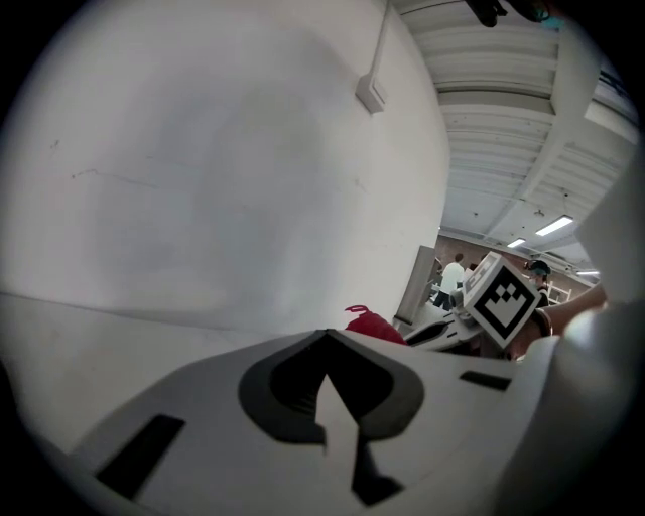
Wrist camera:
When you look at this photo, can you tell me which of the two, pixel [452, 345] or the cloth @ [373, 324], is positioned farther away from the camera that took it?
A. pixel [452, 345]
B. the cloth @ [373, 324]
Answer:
B. the cloth @ [373, 324]
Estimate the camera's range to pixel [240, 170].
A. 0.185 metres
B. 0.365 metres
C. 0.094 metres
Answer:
A. 0.185 metres
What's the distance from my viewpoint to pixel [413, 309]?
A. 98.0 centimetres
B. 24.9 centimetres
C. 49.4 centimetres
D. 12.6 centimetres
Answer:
A. 98.0 centimetres
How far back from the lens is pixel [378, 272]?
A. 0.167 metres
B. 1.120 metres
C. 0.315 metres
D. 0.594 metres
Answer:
D. 0.594 metres
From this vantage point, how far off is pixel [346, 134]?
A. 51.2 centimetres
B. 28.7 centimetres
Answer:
B. 28.7 centimetres
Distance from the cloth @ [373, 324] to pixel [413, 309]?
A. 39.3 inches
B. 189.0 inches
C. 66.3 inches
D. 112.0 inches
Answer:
A. 39.3 inches
